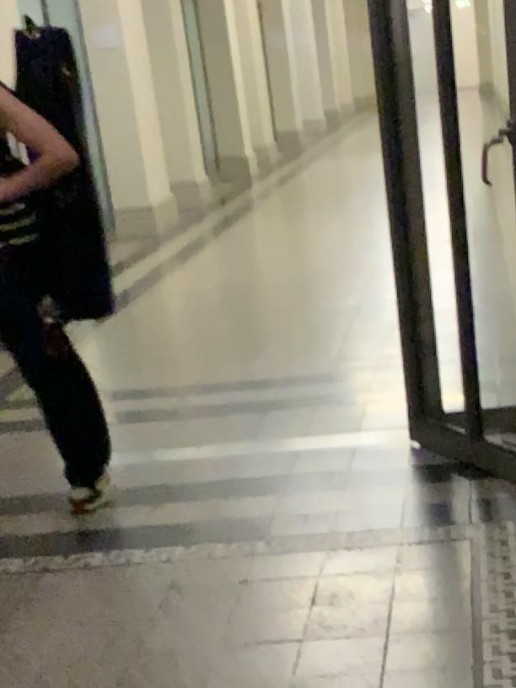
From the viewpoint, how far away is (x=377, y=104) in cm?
453

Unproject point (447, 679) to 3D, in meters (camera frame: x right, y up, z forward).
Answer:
(0.40, -0.71, 2.79)

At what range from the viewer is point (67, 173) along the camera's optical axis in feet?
13.0

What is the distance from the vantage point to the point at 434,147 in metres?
4.55

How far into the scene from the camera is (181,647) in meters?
3.15

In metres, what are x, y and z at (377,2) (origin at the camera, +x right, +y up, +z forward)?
(0.39, 1.10, 4.53)

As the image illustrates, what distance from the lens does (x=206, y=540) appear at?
152 inches

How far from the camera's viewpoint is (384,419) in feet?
15.6

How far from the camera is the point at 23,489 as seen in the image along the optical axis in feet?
14.9

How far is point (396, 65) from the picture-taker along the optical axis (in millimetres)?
4496

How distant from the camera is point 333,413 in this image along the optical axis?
16.2 feet
